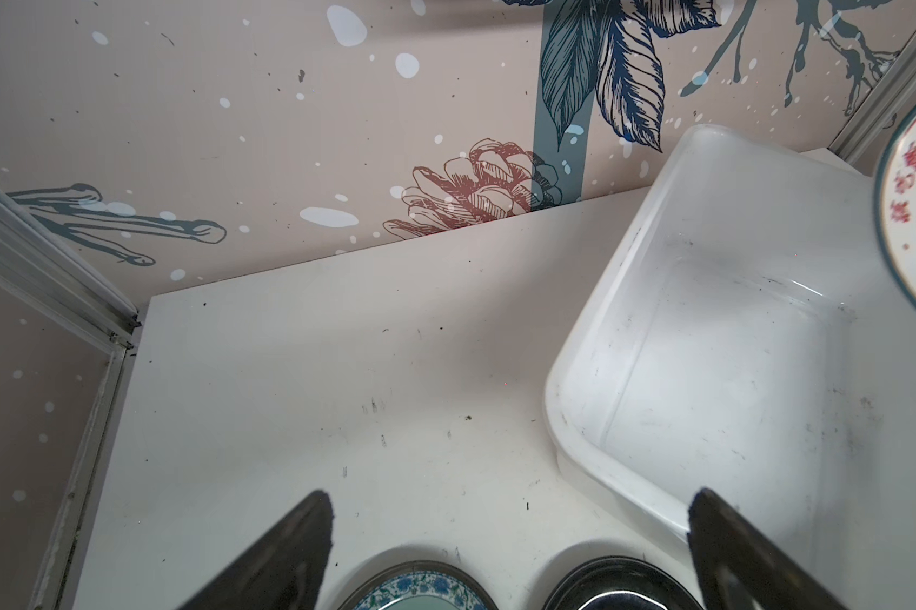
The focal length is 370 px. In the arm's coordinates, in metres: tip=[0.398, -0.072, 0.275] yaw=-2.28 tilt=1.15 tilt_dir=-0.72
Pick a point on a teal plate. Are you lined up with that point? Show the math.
Teal plate: at (423, 595)
Spot straight below the gripper: (495, 583)
Offset right in the picture ~ -0.057 m
Offset up in the picture ~ -0.007 m
Picture right, in the arm's axes = (cos(yaw), sin(yaw)) = (cos(-2.28), sin(-2.28)) = (-0.651, -0.759)
Picture up, in the arm's axes = (-sin(yaw), cos(yaw)) = (0.759, -0.651)
Move = offset right * picture right + offset up * picture up = -0.057 * (-0.651, -0.759) + (-0.007) * (0.759, -0.651) = (0.032, 0.048) m
Target = tip + move = (0.398, -0.072) + (0.032, 0.048) = (0.430, -0.024) m
Length of the move = sqrt(0.032**2 + 0.048**2) = 0.058 m
Lined up (within 0.02 m)? 0.058 >= 0.02, so no
